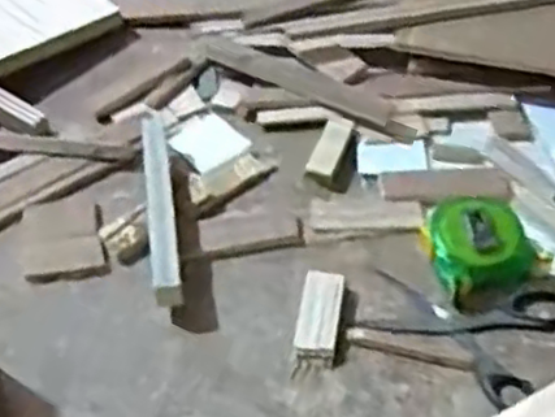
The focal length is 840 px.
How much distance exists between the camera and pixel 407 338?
1.907 ft

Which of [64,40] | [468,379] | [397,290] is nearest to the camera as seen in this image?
[468,379]

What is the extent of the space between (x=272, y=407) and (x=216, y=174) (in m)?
0.20

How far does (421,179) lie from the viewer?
67.9cm

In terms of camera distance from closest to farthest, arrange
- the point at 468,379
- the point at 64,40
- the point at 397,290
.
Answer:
the point at 468,379, the point at 397,290, the point at 64,40

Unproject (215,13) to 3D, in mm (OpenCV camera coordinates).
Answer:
(-60, -186, 795)

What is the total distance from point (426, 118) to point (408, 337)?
217 mm

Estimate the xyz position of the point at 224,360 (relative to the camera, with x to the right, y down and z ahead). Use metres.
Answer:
(-0.037, 0.105, 0.577)

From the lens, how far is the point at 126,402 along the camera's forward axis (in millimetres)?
560

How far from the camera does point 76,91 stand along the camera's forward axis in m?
0.75

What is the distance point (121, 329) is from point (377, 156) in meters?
0.25

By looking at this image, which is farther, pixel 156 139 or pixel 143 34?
pixel 143 34

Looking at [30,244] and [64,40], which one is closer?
[30,244]

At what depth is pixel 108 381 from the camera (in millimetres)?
572

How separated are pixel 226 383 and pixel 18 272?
18.8 centimetres

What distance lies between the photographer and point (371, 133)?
70.5 cm

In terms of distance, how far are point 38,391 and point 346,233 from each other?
254 mm

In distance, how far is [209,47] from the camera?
0.77 metres

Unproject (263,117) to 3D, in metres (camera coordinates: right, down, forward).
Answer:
(-0.012, -0.078, 0.718)

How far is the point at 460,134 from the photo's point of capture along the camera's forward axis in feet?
2.32

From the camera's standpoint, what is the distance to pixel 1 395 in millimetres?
567

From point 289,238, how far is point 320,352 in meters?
0.10

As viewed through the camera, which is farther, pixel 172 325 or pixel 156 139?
pixel 156 139
